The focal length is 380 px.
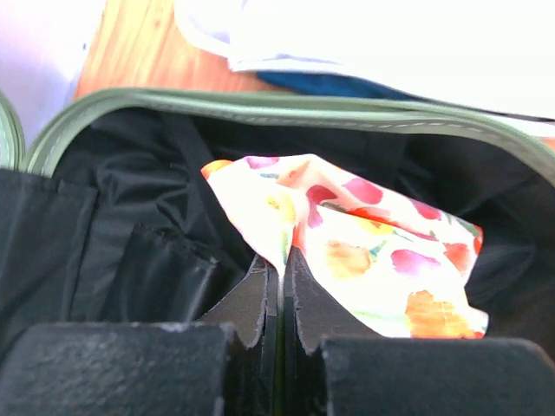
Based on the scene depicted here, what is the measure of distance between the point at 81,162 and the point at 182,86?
5.44 inches

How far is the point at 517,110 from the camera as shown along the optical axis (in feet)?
0.64

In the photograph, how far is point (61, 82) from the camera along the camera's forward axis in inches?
19.45

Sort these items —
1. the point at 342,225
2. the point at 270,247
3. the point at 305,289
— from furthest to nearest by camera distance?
the point at 342,225
the point at 270,247
the point at 305,289

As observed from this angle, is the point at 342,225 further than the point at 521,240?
No

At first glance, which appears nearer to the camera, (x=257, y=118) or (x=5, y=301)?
(x=257, y=118)

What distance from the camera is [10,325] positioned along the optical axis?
311 mm

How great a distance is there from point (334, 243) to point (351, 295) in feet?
0.08

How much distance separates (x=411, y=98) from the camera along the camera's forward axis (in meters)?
0.22

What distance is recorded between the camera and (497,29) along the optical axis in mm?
197

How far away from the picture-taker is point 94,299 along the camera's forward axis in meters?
0.36

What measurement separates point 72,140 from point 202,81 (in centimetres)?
14.7

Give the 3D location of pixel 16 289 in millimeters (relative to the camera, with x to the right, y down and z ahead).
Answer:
(-217, 68, 312)

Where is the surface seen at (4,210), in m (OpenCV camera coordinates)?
(-0.224, 0.002, 0.308)

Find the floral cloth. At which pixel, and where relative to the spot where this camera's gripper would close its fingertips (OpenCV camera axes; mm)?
[378,251], offset (45, 1, 24)

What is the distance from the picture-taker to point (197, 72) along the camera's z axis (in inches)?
16.03

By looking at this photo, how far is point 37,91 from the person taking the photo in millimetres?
473

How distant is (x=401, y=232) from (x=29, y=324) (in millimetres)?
319
